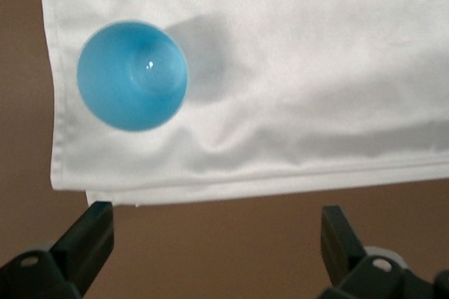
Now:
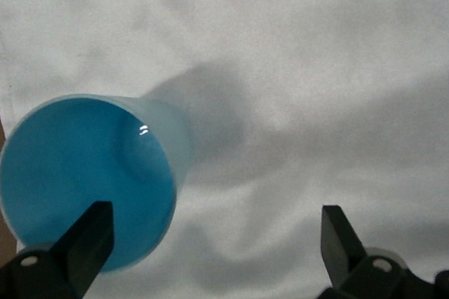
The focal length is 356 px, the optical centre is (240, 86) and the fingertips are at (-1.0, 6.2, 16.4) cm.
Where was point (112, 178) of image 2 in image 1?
[130, 88]
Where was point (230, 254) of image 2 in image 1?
[207, 147]
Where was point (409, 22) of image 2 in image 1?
[342, 2]
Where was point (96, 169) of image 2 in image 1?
[122, 80]
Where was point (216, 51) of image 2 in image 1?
[212, 7]
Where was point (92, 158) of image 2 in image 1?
[120, 71]
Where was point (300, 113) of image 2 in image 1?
[264, 56]
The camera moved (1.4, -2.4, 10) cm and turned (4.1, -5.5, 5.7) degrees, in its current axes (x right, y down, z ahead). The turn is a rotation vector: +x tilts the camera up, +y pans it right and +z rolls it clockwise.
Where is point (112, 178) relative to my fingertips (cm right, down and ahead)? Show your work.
Match in image 1: (130, 88)
Lens distortion: small
Without the rotation = (130, 88) rotated by (-4.1, 5.5, -5.7) degrees = (168, 122)
Disparity in x = 168 - 112 = 56 px
Pixels from centre = 168 - 240 = -72 px
Depth = (focal length * move right - pixels from centre * move ahead) / disparity = (356 * 1.4 - (-72) * 10) / 56 = (498.4 - (-720)) / 56 = 1218.4 / 56 = 21.8 cm
Right of the camera = (x - centre x) * depth / focal length = (112 - 240) * 21.8 / 356 = -7.8 cm
Down from the camera = (y - centre y) * depth / focal length = (178 - 86) * 21.8 / 356 = 5.6 cm
Offset = (right, down, depth) - fingertips = (-7.8, 5.6, 21.8) - (-1.0, 6.2, 16.4) = (-6.8, -0.6, 5.4) cm
Between the fingers? no
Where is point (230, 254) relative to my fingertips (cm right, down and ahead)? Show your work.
Match in image 1: (207, 147)
Lens distortion: small
Without the rotation = (207, 147) rotated by (-4.1, 5.5, -5.7) degrees = (249, 175)
Disparity in y = 175 - 254 = -79 px
Pixels from centre = 175 - 86 = 89 px
Depth = (focal length * move down - pixels from centre * move ahead) / disparity = (356 * (-2.4) - 89 * 10) / (-79) = (-854.4 - 890) / (-79) = -1744.4 / (-79) = 22.1 cm
Right of the camera = (x - centre x) * depth / focal length = (230 - 240) * 22.1 / 356 = -0.6 cm
Down from the camera = (y - centre y) * depth / focal length = (254 - 86) * 22.1 / 356 = 10.4 cm
Offset = (right, down, depth) - fingertips = (-0.6, 10.4, 22.1) - (-1.0, 6.2, 16.4) = (0.4, 4.2, 5.7) cm
Between the fingers? no
